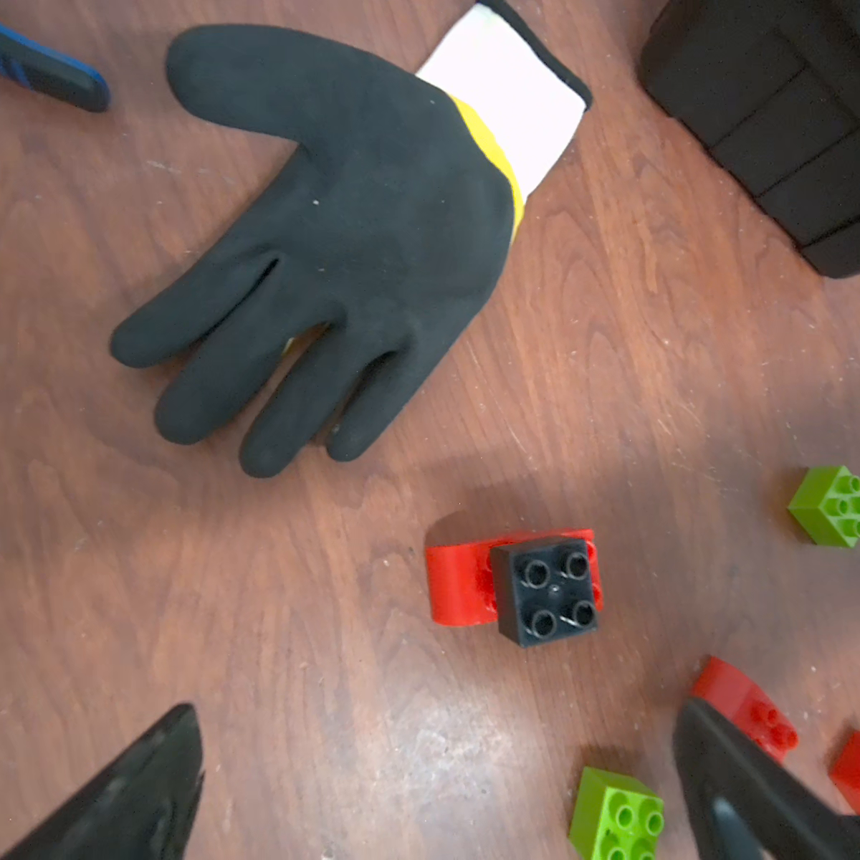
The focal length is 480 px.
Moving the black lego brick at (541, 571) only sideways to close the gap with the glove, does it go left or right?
left
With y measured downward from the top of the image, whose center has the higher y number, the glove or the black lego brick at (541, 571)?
the black lego brick
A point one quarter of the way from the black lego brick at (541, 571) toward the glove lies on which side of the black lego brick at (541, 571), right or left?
left
